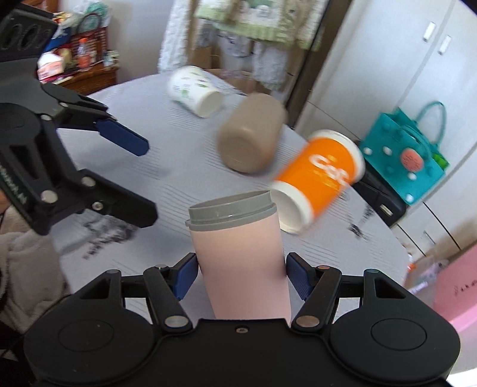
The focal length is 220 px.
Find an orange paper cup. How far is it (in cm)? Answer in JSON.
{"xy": [330, 164], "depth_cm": 23.9}
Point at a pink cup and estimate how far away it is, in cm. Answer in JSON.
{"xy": [235, 235], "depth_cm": 11.6}
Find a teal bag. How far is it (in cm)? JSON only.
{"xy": [395, 143], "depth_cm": 56.2}
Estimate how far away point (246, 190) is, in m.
0.271
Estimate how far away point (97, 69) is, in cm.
72.0
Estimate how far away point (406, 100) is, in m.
0.586
